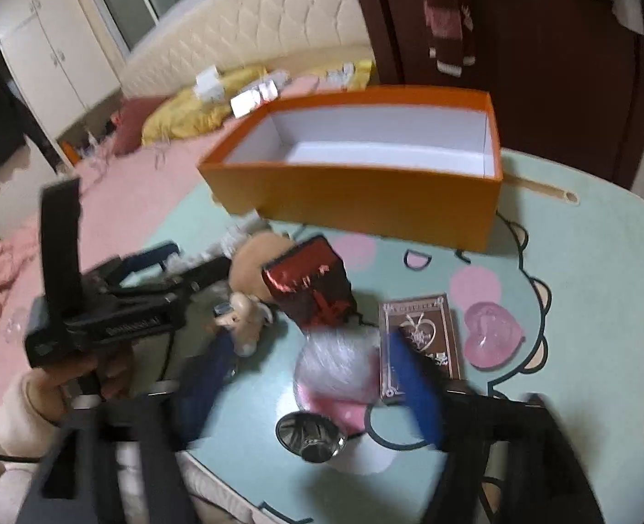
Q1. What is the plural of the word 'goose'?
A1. Geese

Q2. Is it the case that the surface at (225, 277) is closer to the camera than the dark red box located at (311, 287)?
A2. No

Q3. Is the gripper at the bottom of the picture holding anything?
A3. No, its jaws are open and there is nothing held between them.

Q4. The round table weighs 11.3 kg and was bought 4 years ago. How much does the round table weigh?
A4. The round table weighs 11.3 kg.

Q5. Depth comparison between the pink heart-shaped dish located at (494, 335) and the surface at (253, 359): which is farther?
A5. The surface at (253, 359)

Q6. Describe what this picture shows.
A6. Open gripper jaws reach over a pale green round table with a cartoon design, where an open box and a group of small items sit, with another black device held by a hand on the left and a bed behind.

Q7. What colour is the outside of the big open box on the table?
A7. The outside of the big open box is orange.

